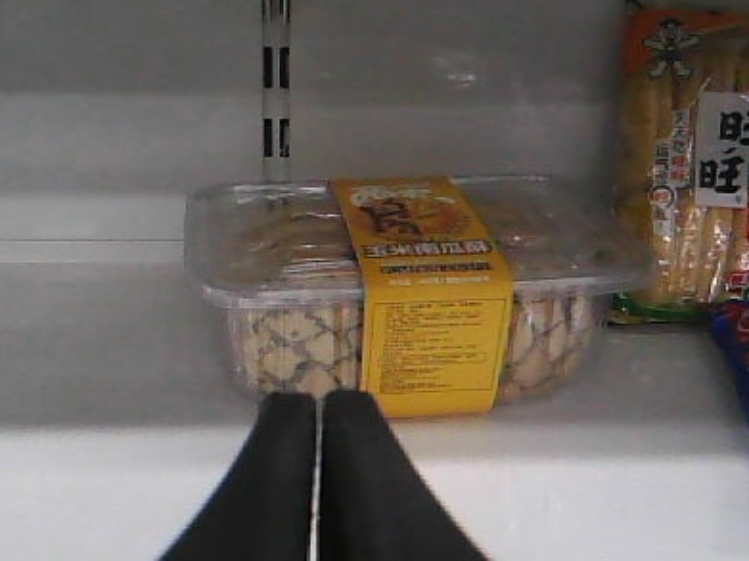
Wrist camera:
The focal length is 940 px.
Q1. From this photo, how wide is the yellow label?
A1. 0.072 m

